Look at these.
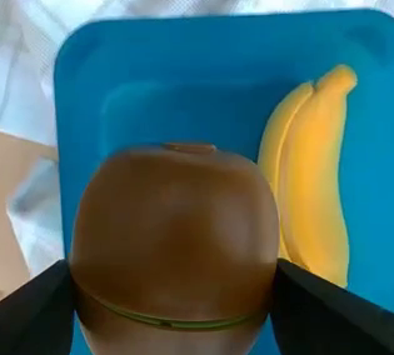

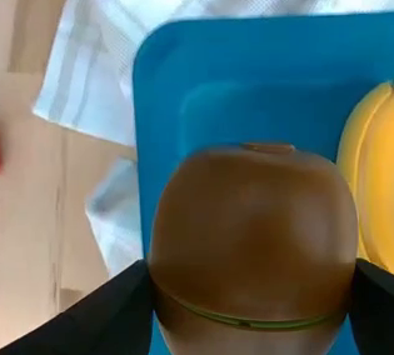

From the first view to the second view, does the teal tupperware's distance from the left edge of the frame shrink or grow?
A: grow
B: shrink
A
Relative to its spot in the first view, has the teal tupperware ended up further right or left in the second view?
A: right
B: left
A
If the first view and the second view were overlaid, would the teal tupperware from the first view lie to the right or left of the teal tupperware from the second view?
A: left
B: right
A
